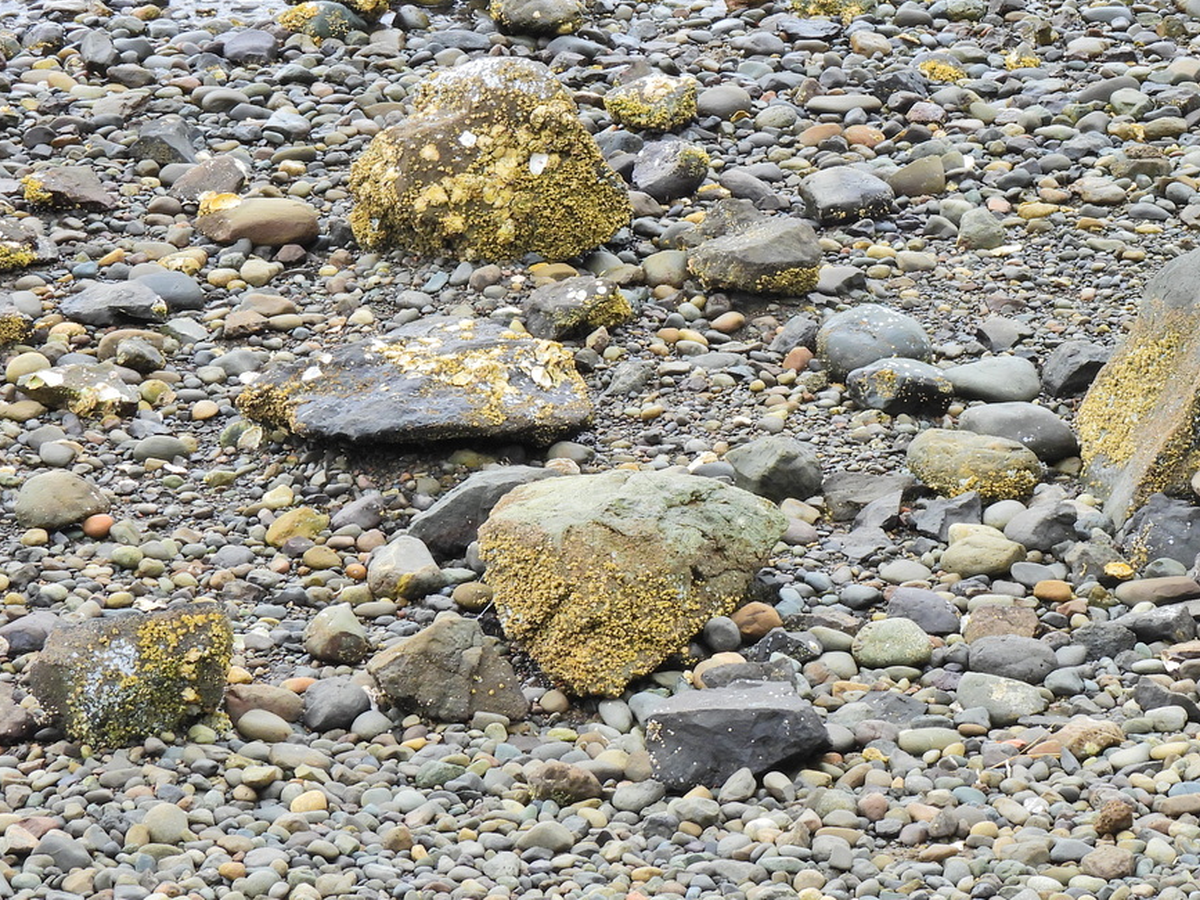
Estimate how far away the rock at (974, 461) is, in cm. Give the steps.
Edge pixels: (906, 457), (1041, 475)
Physical size ≈ 25.4 cm
Size in pixels = sqrt((1041 - 906)^2 + (475 - 457)^2) = 136 px
Focal length ≈ 8700 px
Depth = focal length * physical size / size in pixels = 8700 * 25.4 / 136 = 1624.9 cm
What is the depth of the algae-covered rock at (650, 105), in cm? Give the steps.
Edge pixels: (604, 101), (696, 101)
Physical size ≈ 20.4 cm
Size in pixels = 696 - 604 = 92 px
Depth = focal length * physical size / size in pixels = 8700 * 20.4 / 92 = 1929.1 cm
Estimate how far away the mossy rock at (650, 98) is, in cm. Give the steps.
Edge pixels: (604, 102), (696, 102)
Physical size ≈ 20.2 cm
Size in pixels = 696 - 604 = 92 px
Depth = focal length * physical size / size in pixels = 8700 * 20.2 / 92 = 1910.2 cm
